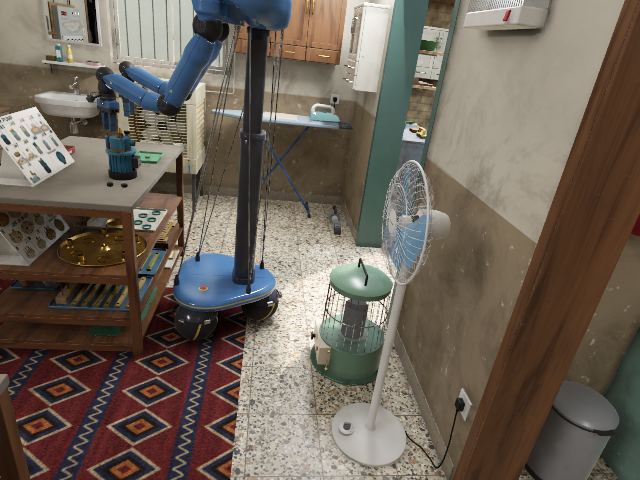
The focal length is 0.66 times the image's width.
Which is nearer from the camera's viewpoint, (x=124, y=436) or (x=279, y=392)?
(x=124, y=436)

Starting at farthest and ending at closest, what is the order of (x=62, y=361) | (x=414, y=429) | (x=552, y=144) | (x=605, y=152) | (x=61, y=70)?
(x=61, y=70) → (x=62, y=361) → (x=414, y=429) → (x=552, y=144) → (x=605, y=152)

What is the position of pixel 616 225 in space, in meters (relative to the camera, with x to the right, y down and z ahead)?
(0.801, -0.039, 1.154)

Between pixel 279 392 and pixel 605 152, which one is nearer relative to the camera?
pixel 605 152

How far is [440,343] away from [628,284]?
0.747m

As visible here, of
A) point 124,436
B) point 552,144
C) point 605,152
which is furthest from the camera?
point 124,436

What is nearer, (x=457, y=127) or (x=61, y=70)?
(x=457, y=127)

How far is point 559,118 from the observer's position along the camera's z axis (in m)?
1.176

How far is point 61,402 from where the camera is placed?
181.1 centimetres

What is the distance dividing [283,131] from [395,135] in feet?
4.326

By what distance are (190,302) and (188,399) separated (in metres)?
0.462

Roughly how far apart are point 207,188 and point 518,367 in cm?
355.0

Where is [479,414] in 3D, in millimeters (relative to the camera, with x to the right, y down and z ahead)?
(549, 601, 1471)

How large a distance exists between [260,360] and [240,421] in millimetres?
396

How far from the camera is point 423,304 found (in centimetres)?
206.2

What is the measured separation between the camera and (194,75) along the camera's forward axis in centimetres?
173.3

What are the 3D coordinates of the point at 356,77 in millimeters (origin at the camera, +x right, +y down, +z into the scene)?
(273, -1216, 3197)

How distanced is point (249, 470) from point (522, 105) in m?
1.617

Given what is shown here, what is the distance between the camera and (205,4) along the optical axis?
1.574 metres

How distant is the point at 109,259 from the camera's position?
2023 mm

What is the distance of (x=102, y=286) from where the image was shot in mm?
2225

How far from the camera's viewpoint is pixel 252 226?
219.6 centimetres

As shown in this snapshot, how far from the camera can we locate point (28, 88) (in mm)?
3763
